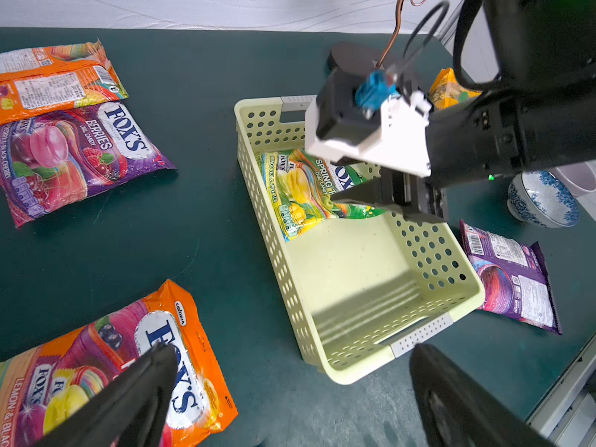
Does the orange packet seen at <95, 367> fail to be farther from the lens than the green-yellow candy packet seen at <299, 193>?
yes
If I tell you to grab whichever is farther left in the image, which do you take, the green-yellow candy packet seen at <299, 193> or the orange packet seen at <95, 367>?
the orange packet
Asked which side of the green-yellow candy packet seen at <299, 193> the orange packet seen at <95, 367> is on, which answer would be the truth, right or left?
left
Would a student be correct in claiming the camera is closer to the green-yellow candy packet seen at <299, 193> than to the orange packet seen at <95, 367>?
no
